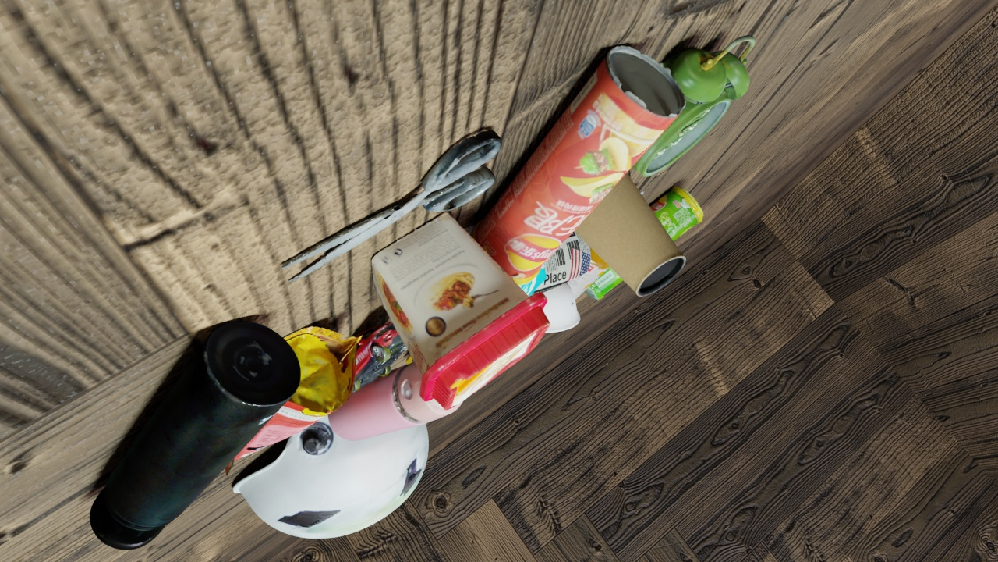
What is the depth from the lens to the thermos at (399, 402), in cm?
78.1
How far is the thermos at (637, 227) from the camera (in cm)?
75.2
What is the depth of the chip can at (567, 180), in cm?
58.1
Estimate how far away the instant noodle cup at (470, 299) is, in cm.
58.4
